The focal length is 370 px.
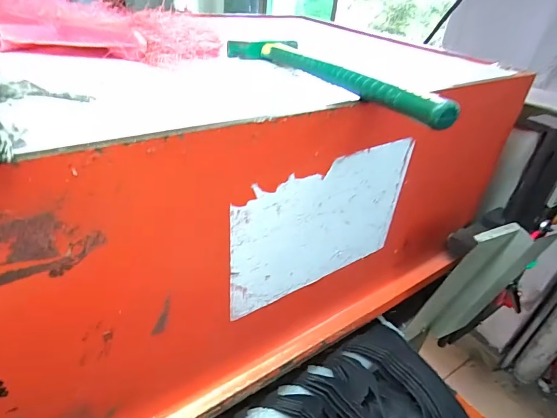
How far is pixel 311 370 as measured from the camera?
0.559 meters

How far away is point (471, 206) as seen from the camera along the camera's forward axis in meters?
0.659

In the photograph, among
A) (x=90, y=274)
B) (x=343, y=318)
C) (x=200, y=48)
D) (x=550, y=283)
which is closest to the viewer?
(x=90, y=274)

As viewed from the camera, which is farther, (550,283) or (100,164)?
(550,283)

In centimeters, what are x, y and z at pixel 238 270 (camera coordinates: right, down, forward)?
(-3.9, 6.1, 36.5)

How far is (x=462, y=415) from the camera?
1.667 feet

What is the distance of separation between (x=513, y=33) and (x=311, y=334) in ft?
4.583

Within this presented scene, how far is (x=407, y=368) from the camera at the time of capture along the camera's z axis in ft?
1.756

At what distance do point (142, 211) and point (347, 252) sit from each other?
28.3 centimetres

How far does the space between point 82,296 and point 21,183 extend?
0.339 ft

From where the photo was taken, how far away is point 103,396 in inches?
13.61

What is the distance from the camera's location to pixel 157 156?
0.827ft

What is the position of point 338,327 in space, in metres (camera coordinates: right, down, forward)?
(0.086, 0.173, 0.534)

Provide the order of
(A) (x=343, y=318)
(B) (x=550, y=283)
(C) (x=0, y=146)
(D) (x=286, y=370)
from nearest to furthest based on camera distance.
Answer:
1. (C) (x=0, y=146)
2. (D) (x=286, y=370)
3. (A) (x=343, y=318)
4. (B) (x=550, y=283)

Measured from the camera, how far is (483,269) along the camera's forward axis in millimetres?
594

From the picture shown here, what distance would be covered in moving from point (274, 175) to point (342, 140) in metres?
0.081

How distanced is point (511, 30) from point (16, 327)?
5.428 ft

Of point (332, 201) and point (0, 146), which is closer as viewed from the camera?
point (0, 146)

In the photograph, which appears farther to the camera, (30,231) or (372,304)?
(372,304)

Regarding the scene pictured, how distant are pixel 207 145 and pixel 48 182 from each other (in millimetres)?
104

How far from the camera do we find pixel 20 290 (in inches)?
9.70

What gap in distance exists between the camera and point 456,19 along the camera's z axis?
1584 mm

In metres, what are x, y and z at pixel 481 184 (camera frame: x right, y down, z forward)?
(0.352, -0.043, 0.638)
